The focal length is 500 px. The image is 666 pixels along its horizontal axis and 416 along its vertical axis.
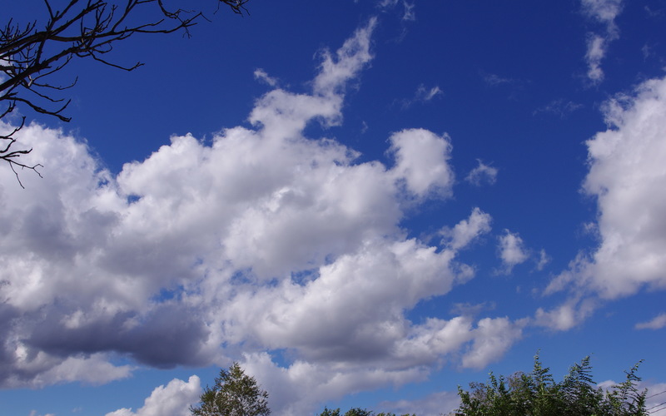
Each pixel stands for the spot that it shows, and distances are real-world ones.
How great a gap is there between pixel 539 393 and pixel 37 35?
39.5 feet

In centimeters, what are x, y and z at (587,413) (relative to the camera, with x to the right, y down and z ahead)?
(577, 466, 1134)

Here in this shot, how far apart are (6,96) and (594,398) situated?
12.5 metres

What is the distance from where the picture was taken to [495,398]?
39.7 feet

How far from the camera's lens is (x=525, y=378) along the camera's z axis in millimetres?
12703

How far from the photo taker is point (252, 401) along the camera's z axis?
45000 millimetres

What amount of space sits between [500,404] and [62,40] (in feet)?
39.4

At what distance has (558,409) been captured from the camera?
11320 mm

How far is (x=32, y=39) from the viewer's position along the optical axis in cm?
358

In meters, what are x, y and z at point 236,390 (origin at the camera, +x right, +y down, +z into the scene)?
(-8.63, 16.40, 44.84)

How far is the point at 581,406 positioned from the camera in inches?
449

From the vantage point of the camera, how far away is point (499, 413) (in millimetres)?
11914

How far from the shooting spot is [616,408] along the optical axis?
11.0 m

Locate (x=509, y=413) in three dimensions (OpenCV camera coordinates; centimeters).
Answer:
(423, 493, 1200)

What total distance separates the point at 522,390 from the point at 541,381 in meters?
0.54

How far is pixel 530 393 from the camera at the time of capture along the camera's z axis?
40.3 feet

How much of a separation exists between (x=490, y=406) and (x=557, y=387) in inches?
64.8
